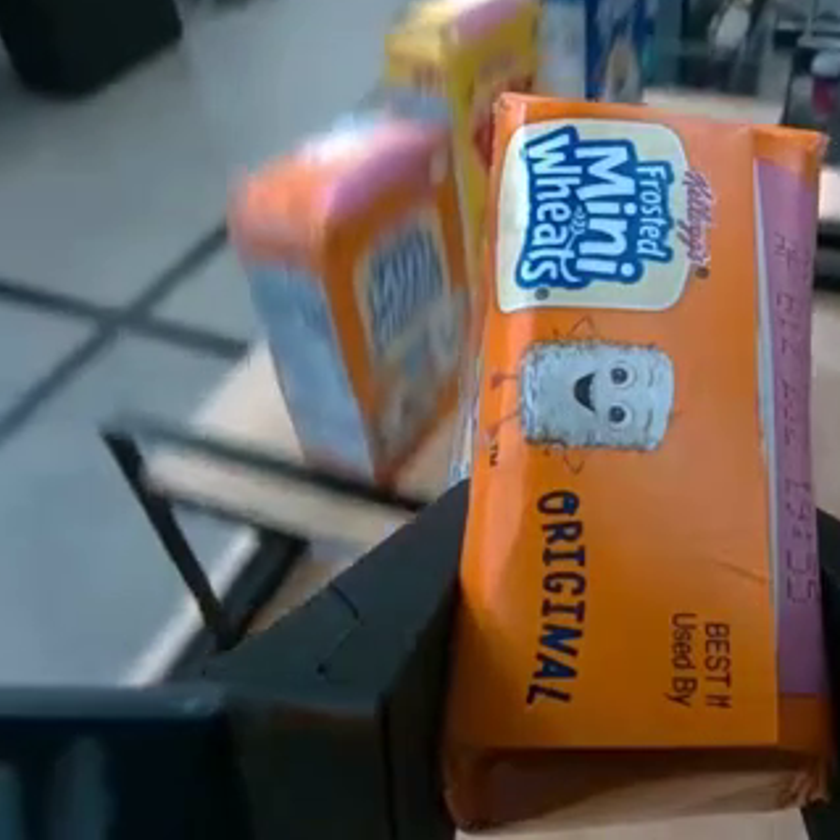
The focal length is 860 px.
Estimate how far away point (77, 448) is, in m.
1.76
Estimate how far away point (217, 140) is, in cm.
276.1
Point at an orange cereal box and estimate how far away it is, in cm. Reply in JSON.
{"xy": [638, 430], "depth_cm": 7.7}
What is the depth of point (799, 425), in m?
0.08
